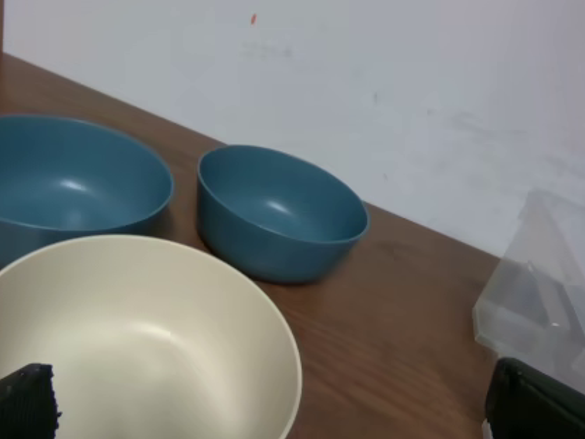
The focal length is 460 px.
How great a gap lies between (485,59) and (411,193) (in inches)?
6.98

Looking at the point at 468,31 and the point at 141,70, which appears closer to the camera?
the point at 468,31

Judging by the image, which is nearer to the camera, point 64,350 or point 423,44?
point 64,350

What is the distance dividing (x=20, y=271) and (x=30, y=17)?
1.701 ft

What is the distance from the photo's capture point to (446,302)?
47.7 centimetres

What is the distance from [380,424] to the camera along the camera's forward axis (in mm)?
315

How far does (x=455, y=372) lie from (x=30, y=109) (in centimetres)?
53.4

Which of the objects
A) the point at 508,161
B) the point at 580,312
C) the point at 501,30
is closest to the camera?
the point at 580,312

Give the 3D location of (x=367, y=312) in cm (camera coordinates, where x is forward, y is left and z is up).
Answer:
(41.6, -6.7, -8.4)

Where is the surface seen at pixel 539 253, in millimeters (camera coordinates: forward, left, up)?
(332, -175, -25)

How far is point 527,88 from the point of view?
52.3 centimetres

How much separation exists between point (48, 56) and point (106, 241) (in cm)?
48.1

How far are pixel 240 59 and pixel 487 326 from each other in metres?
0.411

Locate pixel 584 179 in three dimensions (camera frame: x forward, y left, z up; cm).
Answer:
(55.3, -34.2, 4.7)

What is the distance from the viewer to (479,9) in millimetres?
498

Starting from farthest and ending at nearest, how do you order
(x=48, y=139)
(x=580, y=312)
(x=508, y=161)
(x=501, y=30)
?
(x=508, y=161) → (x=501, y=30) → (x=48, y=139) → (x=580, y=312)

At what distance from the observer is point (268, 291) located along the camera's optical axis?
39.1cm

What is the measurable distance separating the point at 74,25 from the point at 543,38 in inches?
22.59

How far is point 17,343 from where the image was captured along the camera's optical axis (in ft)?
0.784

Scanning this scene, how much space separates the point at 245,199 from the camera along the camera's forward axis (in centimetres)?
48.5

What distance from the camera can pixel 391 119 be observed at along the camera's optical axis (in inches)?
22.25

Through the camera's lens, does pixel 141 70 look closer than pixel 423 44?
No

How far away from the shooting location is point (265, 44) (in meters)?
0.556
